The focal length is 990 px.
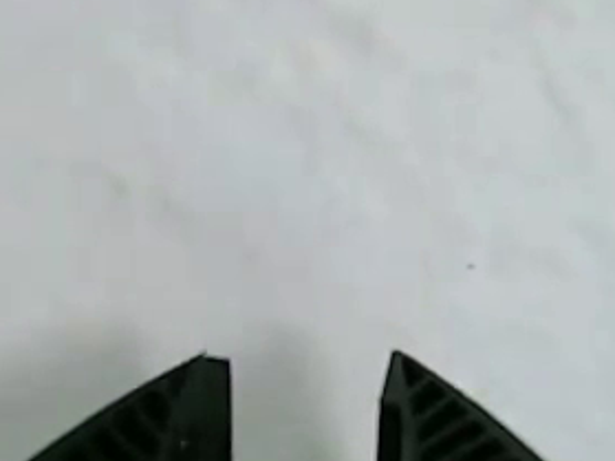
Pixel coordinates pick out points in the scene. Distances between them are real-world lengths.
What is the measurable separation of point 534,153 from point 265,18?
44 mm

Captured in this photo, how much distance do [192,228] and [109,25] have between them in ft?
0.111

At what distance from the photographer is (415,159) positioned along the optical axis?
14.5 cm

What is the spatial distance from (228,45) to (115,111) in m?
0.020

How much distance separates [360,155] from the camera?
0.146 meters

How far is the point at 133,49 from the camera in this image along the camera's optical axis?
0.150 meters

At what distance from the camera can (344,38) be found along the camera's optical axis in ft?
0.487

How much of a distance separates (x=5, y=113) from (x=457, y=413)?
0.080 meters

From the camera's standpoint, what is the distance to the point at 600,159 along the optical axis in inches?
5.68

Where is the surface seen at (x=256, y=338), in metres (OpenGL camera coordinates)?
(-0.007, -0.016, -0.143)

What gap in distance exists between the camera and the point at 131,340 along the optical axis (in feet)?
0.470

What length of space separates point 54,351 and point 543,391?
70 mm

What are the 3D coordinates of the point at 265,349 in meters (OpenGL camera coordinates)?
(-0.006, -0.017, -0.142)

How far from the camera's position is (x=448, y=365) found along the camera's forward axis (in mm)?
141

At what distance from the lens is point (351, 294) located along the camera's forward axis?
143 millimetres

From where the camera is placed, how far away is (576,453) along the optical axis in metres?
0.138

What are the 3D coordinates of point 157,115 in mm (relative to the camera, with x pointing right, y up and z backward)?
(-22, 17, -148)

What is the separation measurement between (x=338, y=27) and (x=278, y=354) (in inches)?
1.93
